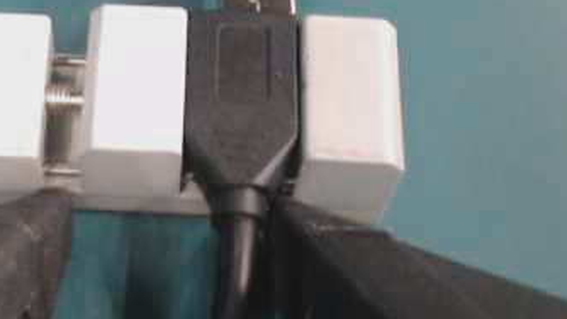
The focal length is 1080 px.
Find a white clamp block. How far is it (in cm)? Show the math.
Location: (138, 97)
Edges: (124, 193), (131, 5)
Size in pixels = √((131 − 124)² + (193 − 5)²) = 188 px
Real size ≈ 2.7 cm
Depth = focal length × real size / size in pixels = 1080 × 2.7 / 188 = 15.5 cm
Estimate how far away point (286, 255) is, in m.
0.150
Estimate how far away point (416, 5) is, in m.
0.187
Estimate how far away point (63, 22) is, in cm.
18.5
